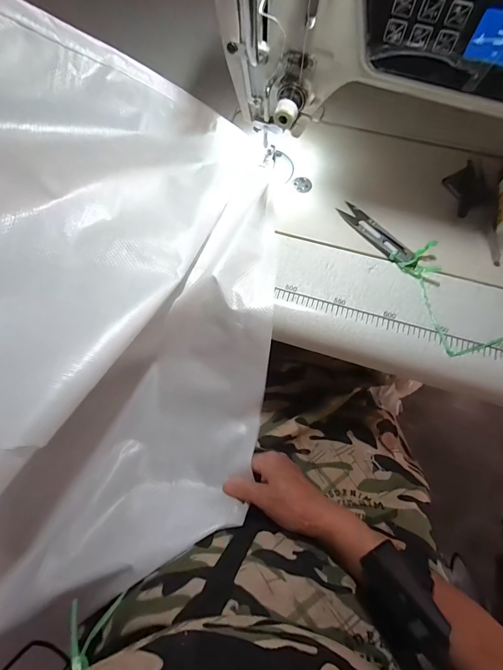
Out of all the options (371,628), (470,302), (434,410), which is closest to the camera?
(371,628)

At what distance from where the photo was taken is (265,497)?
0.348 meters

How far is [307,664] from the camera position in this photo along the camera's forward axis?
0.205 m

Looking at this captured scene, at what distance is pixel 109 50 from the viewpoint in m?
0.303

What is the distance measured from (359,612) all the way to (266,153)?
46.4cm

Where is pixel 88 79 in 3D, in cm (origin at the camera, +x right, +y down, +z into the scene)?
(-14.8, -23.2, 30.5)

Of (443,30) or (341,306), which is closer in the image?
(443,30)

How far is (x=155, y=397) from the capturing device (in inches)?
15.54

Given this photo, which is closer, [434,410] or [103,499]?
[103,499]

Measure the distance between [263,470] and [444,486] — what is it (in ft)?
1.997

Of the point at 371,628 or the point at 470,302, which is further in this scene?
the point at 470,302

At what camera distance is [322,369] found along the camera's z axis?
0.534m

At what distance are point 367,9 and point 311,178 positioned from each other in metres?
0.187

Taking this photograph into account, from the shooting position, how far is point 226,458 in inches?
15.64

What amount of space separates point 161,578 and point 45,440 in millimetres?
180

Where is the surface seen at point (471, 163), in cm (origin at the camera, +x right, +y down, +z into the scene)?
(24.8, -19.4, 37.9)

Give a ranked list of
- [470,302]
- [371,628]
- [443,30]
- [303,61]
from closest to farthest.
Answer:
1. [443,30]
2. [303,61]
3. [371,628]
4. [470,302]

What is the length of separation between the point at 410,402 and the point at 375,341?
512 mm

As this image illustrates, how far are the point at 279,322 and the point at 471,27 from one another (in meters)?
0.242

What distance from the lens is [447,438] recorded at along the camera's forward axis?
2.415 ft

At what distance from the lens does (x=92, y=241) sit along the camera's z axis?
30.9 centimetres

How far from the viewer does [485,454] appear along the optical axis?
2.298 feet

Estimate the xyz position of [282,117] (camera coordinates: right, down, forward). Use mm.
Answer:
(24, -168, 260)
